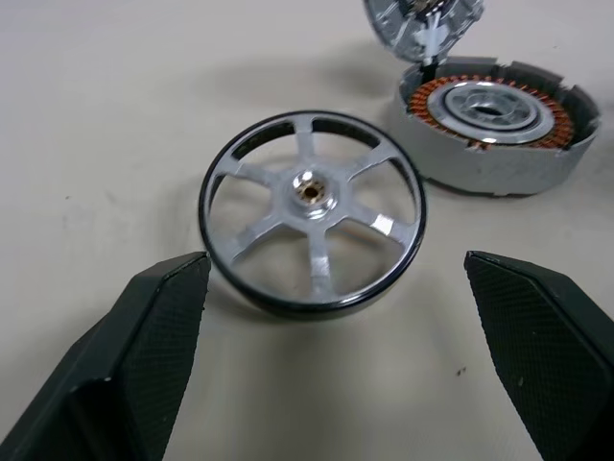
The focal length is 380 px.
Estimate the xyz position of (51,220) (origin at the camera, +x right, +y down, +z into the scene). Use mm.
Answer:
(-113, -6, 164)

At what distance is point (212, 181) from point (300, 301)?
57 mm

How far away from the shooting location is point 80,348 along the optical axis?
0.198ft

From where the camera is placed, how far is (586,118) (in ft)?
0.566

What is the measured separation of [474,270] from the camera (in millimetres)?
100

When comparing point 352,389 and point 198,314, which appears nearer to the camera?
point 198,314

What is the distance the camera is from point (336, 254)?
0.151 metres

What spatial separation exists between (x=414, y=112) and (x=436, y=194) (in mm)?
44

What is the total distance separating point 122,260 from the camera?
0.149 metres

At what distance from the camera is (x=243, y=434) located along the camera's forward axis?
10.4 cm

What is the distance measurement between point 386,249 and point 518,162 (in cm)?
6.7

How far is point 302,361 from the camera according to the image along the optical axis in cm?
12.3

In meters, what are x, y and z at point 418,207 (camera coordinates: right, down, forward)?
(0.041, -0.009, 0.137)

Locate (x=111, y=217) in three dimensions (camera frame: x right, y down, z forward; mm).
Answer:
(-86, -7, 165)

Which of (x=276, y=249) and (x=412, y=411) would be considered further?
(x=276, y=249)

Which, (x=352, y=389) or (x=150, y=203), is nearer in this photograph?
(x=352, y=389)

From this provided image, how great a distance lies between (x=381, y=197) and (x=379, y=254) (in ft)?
0.108

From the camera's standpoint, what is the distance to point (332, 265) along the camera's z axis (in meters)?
0.148

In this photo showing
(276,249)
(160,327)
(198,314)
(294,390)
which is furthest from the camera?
(276,249)

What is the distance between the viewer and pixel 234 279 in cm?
12.6

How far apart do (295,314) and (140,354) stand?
0.068 m

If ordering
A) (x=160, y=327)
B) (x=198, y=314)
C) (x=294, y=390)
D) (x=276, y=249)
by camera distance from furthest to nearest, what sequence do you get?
1. (x=276, y=249)
2. (x=294, y=390)
3. (x=198, y=314)
4. (x=160, y=327)

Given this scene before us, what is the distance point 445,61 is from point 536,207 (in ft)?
0.317
